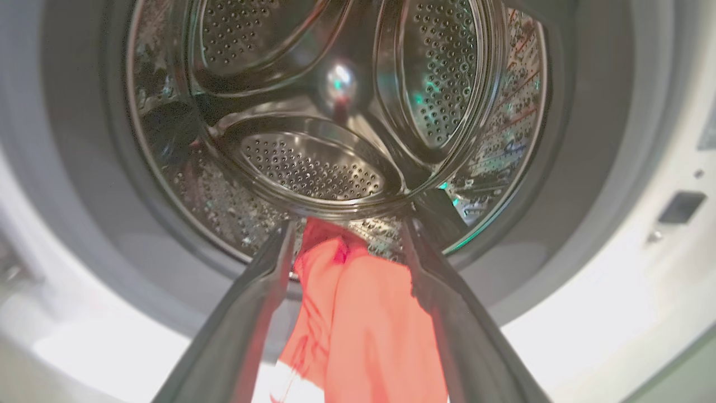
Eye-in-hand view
> Tell me the distance between the camera and point (582, 297). Measure in meters. Return JSON.
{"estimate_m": 0.205}
> In terms of distance to the camera, which is greater: the grey gasket at (84, 179) or the steel drum at (312, 162)? Return JSON.
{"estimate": "steel drum"}
> What distance is point (585, 204) from the camera at? Measure in meters. Return JSON.
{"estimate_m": 0.161}
> I want to know how far point (57, 80) is from the steel drum at (312, 162). Measure in meters. Return JSON.
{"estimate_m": 0.440}
> Could you estimate how far point (57, 80) is from the camera? Measure in meters. Return JSON.
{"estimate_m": 0.119}
